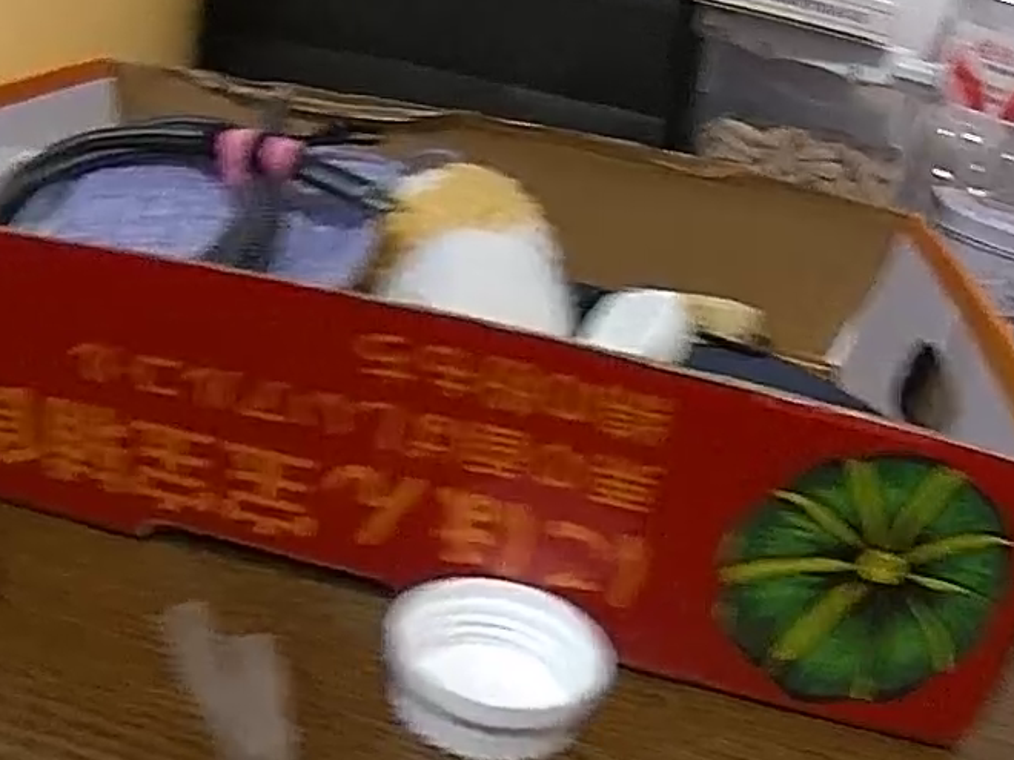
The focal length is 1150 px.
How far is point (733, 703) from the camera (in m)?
0.231
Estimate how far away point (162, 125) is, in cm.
32.0
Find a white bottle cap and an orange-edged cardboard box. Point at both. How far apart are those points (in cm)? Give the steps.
White bottle cap: at (498, 671), depth ≈ 20.8 cm
Orange-edged cardboard box: at (772, 547), depth ≈ 21.1 cm
Offset in the image plane ≈ 5.9 cm
Depth offset = 21.1 - 20.8 = 0.3 cm
Straight-line distance = √(offset in the image plane² + depth offset²) = √(5.9² + 0.3²) = 5.9 cm
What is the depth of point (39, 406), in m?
0.246
